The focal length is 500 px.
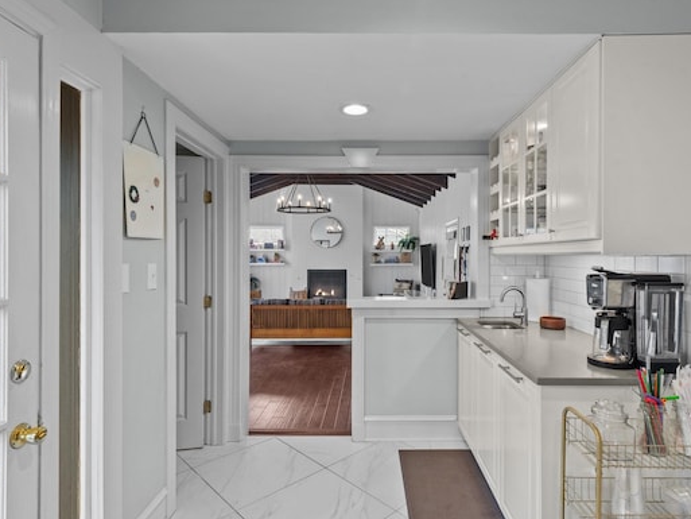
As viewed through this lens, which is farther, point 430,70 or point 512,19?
point 430,70

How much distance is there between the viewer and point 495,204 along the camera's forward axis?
11.5ft

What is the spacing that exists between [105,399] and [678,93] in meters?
2.53

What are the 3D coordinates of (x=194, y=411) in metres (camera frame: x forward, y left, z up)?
(3.63, 1.07, -1.09)

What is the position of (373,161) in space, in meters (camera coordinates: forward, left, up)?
(3.67, -0.21, 0.72)

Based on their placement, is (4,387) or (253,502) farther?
(253,502)

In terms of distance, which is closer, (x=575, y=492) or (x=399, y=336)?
(x=575, y=492)

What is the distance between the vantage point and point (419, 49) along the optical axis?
2.01 m

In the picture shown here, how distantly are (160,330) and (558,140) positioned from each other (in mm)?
2138

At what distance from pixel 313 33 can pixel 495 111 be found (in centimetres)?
137

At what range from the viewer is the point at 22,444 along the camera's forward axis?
4.90ft

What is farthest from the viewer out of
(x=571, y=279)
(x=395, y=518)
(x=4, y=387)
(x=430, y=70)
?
(x=571, y=279)

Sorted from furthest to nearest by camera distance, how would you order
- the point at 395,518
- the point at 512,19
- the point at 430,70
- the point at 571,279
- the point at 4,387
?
1. the point at 571,279
2. the point at 395,518
3. the point at 430,70
4. the point at 512,19
5. the point at 4,387

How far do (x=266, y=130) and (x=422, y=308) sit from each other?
1.66 m

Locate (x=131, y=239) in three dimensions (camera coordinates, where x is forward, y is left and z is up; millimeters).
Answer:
(2238, 934, 88)

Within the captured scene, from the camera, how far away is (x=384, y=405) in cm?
368

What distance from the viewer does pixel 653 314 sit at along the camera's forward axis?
1.95 metres

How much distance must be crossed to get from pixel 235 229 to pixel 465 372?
1.94m

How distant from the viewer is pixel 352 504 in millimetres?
2779

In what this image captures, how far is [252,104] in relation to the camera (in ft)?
9.23

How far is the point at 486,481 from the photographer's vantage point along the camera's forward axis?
9.51 ft

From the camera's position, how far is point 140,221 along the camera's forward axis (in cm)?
228

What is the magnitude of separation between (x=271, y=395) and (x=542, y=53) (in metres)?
4.05
